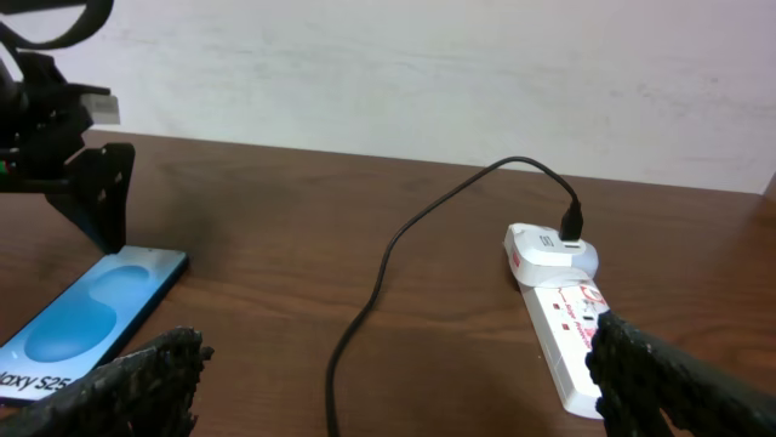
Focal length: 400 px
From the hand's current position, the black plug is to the right.
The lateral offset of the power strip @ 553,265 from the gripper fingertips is 14.5 centimeters right.
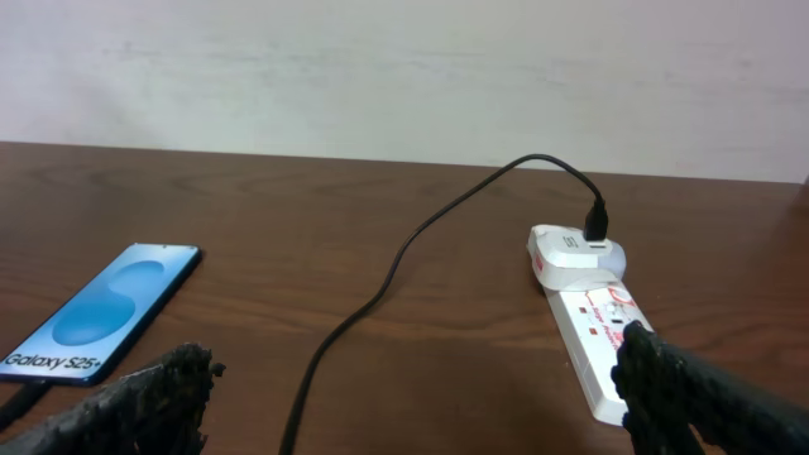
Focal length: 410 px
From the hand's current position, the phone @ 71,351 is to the left.
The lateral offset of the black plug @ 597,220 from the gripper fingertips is 16.4 centimeters right.
